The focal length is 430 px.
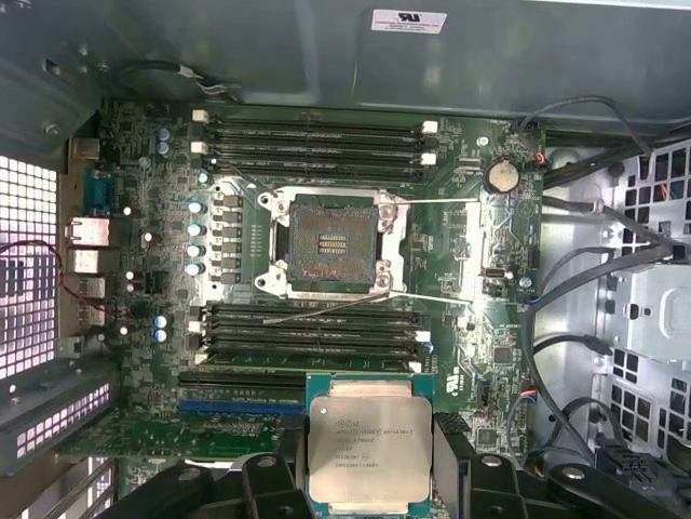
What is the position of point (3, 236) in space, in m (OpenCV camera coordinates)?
(-0.172, -0.014, 0.212)

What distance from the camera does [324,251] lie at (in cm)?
29.1

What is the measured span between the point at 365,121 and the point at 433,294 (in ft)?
0.42

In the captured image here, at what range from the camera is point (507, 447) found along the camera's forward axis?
0.30m

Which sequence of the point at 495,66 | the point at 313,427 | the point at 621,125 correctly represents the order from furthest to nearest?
the point at 621,125 → the point at 495,66 → the point at 313,427

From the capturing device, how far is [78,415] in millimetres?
246

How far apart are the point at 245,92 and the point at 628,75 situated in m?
0.22

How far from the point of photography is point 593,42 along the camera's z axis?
7.46 inches

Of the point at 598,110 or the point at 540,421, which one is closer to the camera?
the point at 598,110

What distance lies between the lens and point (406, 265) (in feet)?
0.97

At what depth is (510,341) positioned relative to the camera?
300 mm

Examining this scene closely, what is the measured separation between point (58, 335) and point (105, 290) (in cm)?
3.7

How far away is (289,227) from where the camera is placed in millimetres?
290

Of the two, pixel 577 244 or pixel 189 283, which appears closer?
pixel 189 283

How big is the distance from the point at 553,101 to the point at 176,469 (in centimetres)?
27.7

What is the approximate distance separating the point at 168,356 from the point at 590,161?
32.7cm

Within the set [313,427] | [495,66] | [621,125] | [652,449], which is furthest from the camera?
[621,125]

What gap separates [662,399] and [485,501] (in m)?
0.24

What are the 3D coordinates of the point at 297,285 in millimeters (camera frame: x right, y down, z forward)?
(-33, 14, 293)

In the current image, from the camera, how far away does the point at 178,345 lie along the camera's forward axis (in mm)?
294

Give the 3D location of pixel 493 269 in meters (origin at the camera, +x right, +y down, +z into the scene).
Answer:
(0.099, 0.003, 0.285)

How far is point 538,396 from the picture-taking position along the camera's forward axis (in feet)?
1.02

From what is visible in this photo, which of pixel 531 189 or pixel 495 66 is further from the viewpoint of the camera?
pixel 531 189
